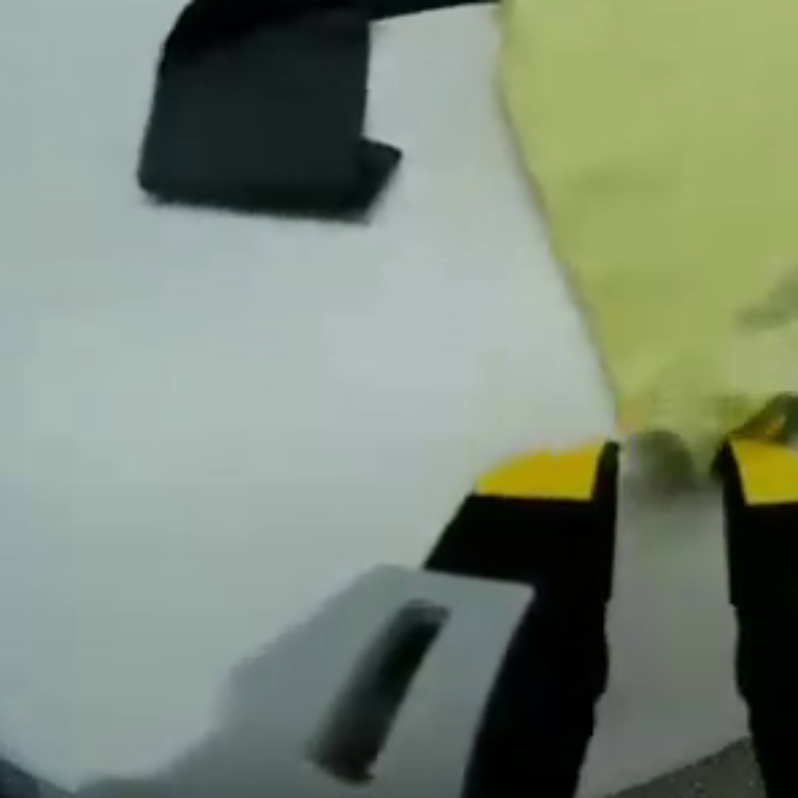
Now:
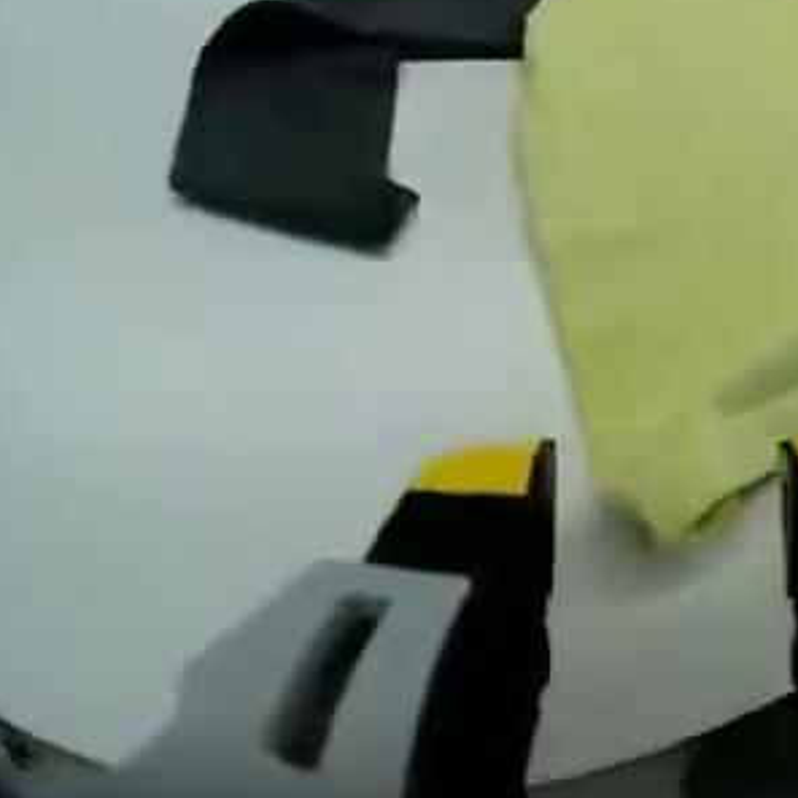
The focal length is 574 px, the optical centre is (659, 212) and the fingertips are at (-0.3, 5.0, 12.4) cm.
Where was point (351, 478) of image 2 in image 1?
[368, 465]
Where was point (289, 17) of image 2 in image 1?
out of view
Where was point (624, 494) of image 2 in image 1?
[655, 433]
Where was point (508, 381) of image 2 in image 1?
[516, 335]
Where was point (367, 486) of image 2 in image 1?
[392, 476]
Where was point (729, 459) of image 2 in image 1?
[764, 382]
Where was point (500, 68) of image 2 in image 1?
[476, 12]
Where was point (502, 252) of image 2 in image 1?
[496, 197]
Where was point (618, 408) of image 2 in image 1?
[636, 346]
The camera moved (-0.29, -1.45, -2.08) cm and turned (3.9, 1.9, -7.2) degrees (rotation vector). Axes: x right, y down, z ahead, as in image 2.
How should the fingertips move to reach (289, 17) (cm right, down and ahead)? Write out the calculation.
Same point in image 1: out of view, so can't triangulate
Depth ≈ 21.3 cm
Right of the camera ≈ -17.1 cm
Down from the camera ≈ -9.0 cm
From the fingertips = (right, down, depth) − fingertips = (-17.1, -9.0, 21.3) − (-0.3, 5.0, 12.4) = (-16.8, -14.0, 8.9) cm
Would closing now pinch that exact spot? no
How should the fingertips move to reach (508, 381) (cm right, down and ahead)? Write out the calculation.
Same point in image 1: (516, 335)
Lens distortion: small
Corrected for the turn = (516, 335) rotated by (-3.9, -1.9, 7.2) degrees = (476, 357)
Shift in x = 476 − 508 = -32 px
Pixels from centre = 476 − 659 = -183 px
Depth = (focal length × move right − pixels from centre × move ahead) / shift = (574 × (-0.29) − (-183) × (-2.08)) / (-32) = (-166.46 − 380.64) / (-32) = -547.1 / (-32) = 17.1 cm
Right of the camera ≈ -4.8 cm
Down from the camera ≈ 5.3 cm
From the fingertips = (right, down, depth) − fingertips = (-4.8, 5.3, 17.1) − (-0.3, 5.0, 12.4) = (-4.5, 0.3, 4.7) cm
Would closing now pinch that exact spot? no
